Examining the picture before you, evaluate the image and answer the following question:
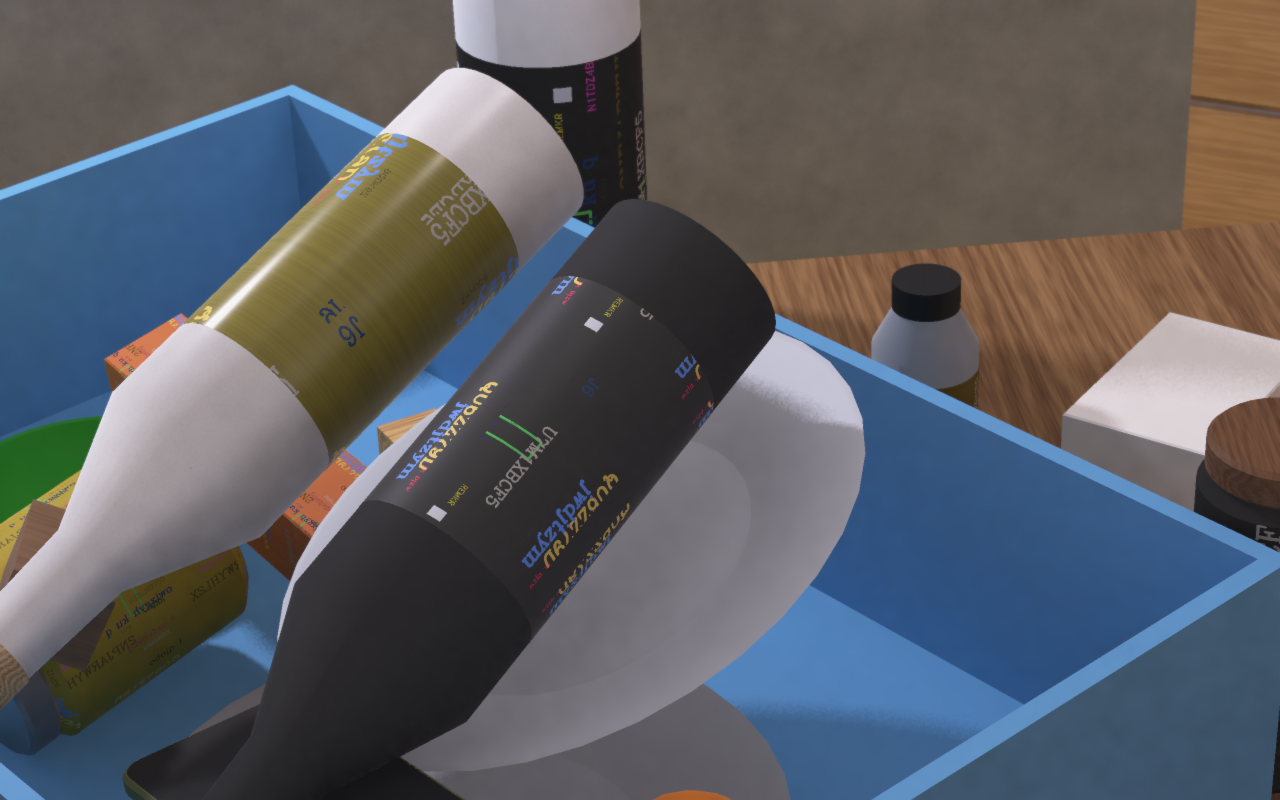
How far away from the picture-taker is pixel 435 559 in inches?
37.81

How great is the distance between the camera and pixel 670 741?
110.1 centimetres

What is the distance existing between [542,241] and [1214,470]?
10.71 inches

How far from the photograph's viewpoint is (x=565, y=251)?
1.263m

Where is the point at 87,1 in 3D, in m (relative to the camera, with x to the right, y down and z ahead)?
(-0.318, -0.230, 1.650)

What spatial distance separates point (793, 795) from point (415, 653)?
0.670ft

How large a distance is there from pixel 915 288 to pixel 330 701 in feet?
1.272

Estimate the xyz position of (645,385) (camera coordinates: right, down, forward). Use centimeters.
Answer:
(0.2, -0.5, 100.0)

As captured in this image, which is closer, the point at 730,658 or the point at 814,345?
the point at 730,658

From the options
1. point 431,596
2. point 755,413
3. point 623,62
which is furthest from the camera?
point 623,62

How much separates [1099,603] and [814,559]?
0.141m

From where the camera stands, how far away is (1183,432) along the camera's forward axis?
1.224 metres

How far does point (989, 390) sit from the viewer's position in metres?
1.359

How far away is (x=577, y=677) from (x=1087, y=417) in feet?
1.036

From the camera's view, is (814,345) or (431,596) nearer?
(431,596)

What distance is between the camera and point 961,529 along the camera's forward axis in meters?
1.126

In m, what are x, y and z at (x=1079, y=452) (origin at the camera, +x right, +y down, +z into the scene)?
(0.191, 0.023, 1.245)

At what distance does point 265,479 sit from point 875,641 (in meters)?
0.282

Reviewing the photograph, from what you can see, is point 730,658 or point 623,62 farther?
point 623,62

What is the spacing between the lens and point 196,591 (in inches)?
44.14

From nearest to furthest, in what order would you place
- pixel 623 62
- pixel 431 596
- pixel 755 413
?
pixel 431 596 → pixel 755 413 → pixel 623 62

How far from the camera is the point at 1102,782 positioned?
0.974m

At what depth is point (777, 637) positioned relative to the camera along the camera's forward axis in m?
1.182
